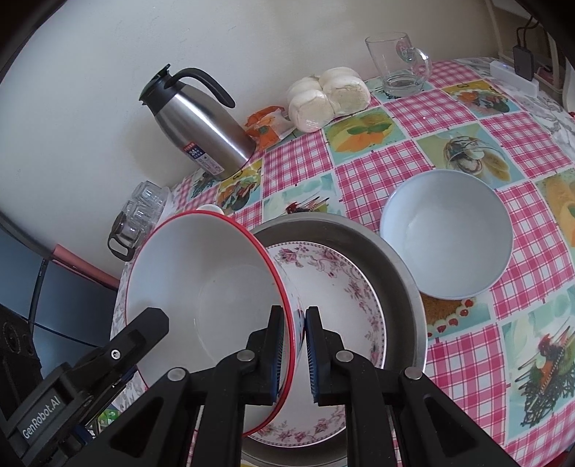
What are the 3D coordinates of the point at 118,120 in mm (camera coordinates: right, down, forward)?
(-490, -344, 457)

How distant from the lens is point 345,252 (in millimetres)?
178

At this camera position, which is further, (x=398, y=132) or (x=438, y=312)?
(x=398, y=132)

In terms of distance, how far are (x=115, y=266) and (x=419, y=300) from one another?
159.6 centimetres

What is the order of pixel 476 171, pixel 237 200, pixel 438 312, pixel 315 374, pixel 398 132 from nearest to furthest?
pixel 315 374
pixel 438 312
pixel 476 171
pixel 398 132
pixel 237 200

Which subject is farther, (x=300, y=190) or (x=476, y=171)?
(x=300, y=190)

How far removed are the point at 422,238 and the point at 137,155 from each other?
2.504 feet

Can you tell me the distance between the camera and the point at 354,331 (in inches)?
6.38

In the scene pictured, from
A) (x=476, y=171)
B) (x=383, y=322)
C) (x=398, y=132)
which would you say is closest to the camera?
(x=383, y=322)

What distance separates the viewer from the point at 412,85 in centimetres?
29.8

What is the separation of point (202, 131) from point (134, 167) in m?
0.41

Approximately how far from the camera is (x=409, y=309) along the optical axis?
12.6 cm

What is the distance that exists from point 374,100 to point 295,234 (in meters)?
0.33

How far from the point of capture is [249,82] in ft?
1.46

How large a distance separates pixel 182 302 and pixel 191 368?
49mm

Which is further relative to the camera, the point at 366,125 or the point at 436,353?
the point at 366,125

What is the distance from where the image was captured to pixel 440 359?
0.444ft

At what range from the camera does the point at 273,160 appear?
1.327 ft

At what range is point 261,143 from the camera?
1.347 feet

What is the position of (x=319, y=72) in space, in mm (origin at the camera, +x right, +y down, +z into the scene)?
(71, -380, 427)

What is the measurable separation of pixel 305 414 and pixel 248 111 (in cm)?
59.9

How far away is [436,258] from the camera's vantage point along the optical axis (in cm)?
16.1

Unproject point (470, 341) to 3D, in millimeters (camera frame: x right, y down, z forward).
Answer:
(157, 88, 128)
